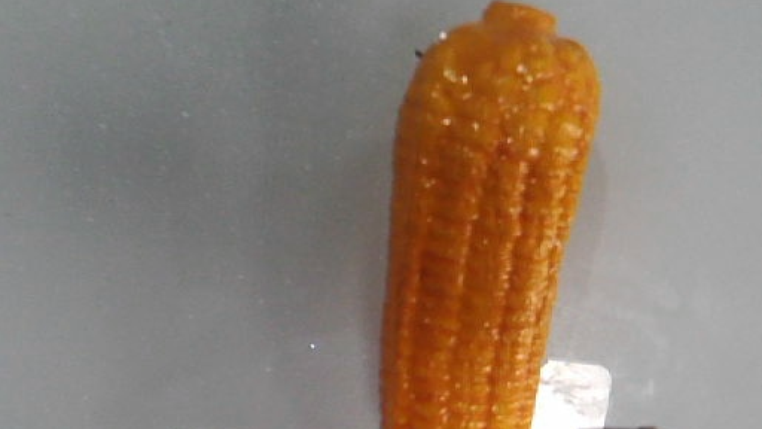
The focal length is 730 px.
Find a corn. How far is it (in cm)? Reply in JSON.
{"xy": [497, 116], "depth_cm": 15.6}
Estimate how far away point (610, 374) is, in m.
0.209
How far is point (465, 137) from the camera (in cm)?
15.7
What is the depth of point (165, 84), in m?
0.199
